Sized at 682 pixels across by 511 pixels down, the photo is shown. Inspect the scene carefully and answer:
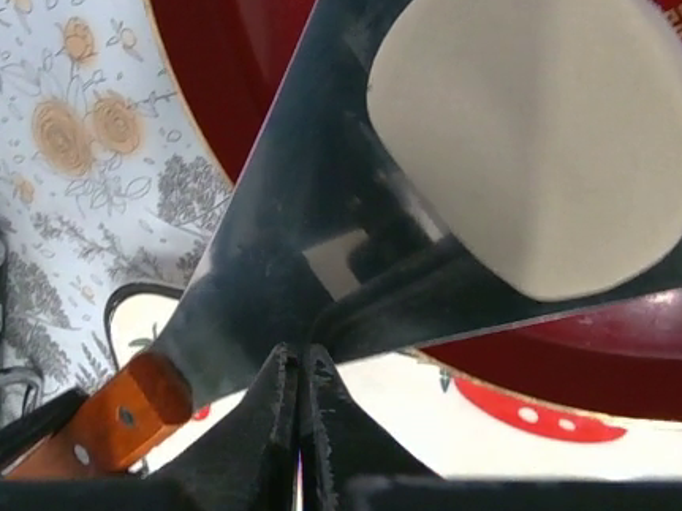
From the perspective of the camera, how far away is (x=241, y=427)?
0.094m

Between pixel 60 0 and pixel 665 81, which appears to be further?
pixel 60 0

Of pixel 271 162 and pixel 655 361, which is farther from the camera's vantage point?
pixel 655 361

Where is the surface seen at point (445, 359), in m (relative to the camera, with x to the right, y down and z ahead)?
(0.038, 0.038, 0.253)

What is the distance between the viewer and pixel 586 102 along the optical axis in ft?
0.317

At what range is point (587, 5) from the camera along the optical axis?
0.095 metres

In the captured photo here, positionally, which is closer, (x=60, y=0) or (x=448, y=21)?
(x=448, y=21)

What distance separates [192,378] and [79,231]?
21.2cm

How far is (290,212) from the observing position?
13.3 centimetres

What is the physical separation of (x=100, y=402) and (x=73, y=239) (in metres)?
0.200

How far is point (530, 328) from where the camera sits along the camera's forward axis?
256 mm

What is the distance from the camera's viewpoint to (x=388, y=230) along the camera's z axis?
12.3cm

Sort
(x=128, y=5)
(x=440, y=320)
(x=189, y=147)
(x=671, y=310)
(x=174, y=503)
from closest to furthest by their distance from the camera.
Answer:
(x=174, y=503) → (x=440, y=320) → (x=671, y=310) → (x=128, y=5) → (x=189, y=147)

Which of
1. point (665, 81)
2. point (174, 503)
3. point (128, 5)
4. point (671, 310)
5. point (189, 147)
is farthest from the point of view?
point (189, 147)

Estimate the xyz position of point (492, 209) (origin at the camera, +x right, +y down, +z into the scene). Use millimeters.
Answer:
(23, -7, 107)

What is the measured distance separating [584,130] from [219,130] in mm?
179

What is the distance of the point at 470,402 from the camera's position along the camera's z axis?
0.943ft

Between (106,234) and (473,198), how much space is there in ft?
0.919

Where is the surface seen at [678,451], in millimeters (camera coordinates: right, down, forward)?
(122, 72, 253)

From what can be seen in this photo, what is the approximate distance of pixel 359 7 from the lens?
112 mm

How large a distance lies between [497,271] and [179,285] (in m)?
0.254

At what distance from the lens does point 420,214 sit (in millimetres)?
118

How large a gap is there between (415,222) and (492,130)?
23 mm
